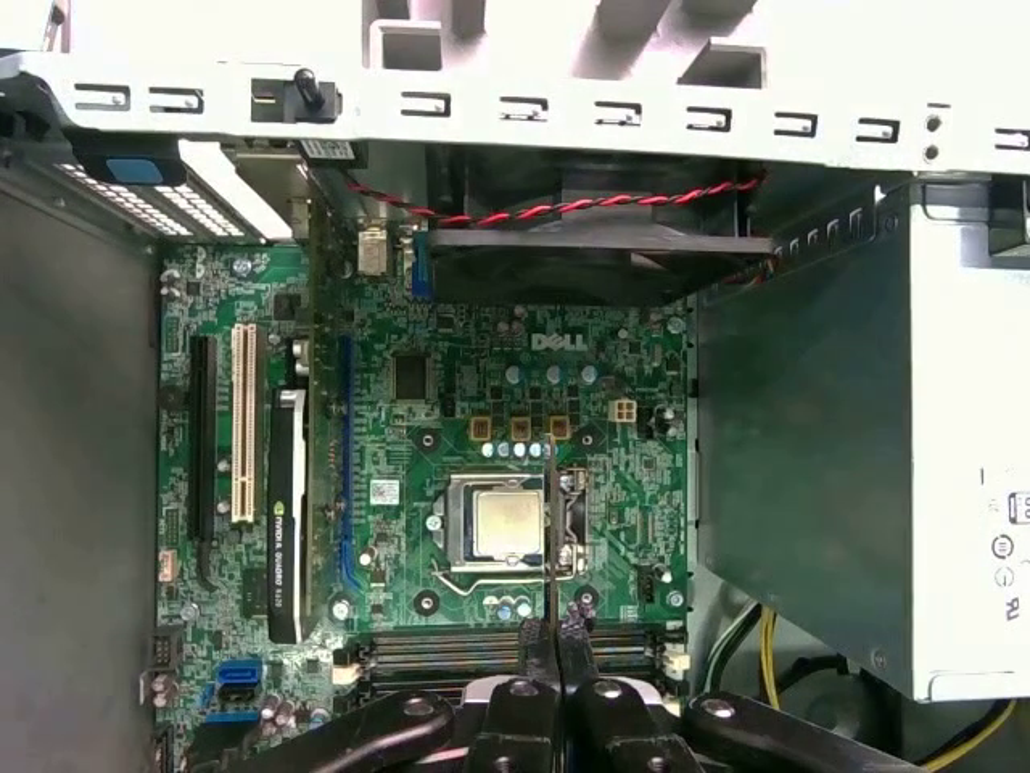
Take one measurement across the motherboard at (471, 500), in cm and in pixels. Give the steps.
Actual size ≈ 24.3 cm
Opposite edges: (160, 484), (684, 511)
Size in pixels = √((684 − 160)² + (511 − 484)²) = 525 px
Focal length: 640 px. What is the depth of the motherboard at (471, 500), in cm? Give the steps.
Distance from the camera = focal length × actual size ÷ size in pixels = 640 × 24.3 ÷ 525 = 29.6 cm
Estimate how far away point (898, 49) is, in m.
0.34
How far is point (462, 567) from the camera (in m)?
0.29
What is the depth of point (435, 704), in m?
0.11
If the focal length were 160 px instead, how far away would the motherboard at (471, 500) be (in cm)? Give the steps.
Distance from the camera = focal length × actual size ÷ size in pixels = 160 × 24.3 ÷ 525 = 7.4 cm
